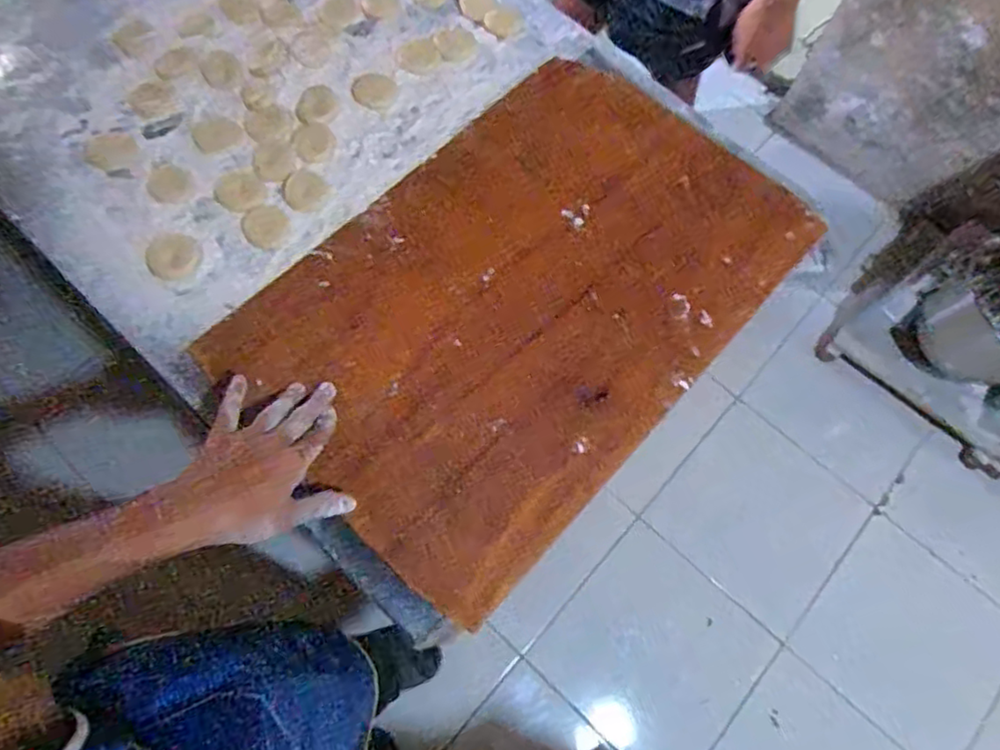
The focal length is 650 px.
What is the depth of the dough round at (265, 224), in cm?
67.7
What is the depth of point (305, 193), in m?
0.683
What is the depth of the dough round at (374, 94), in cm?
73.2
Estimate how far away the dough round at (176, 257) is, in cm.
66.7
